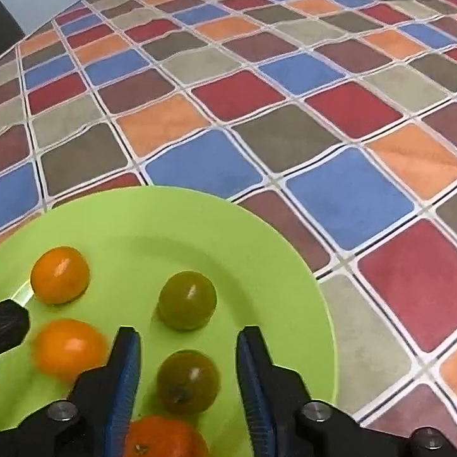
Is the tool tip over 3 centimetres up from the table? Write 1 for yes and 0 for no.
1

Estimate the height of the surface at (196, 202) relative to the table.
2.0 centimetres

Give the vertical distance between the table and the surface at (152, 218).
1.6 centimetres

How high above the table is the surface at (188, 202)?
1.9 centimetres

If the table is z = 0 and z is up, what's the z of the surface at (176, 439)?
3.5 centimetres

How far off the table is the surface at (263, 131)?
0.0 centimetres

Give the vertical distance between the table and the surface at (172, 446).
3.6 centimetres

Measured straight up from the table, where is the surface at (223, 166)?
0.0 centimetres

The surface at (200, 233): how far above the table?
1.6 centimetres

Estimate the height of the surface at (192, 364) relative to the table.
3.1 centimetres

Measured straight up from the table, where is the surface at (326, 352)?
2.0 centimetres

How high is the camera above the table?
18.4 centimetres

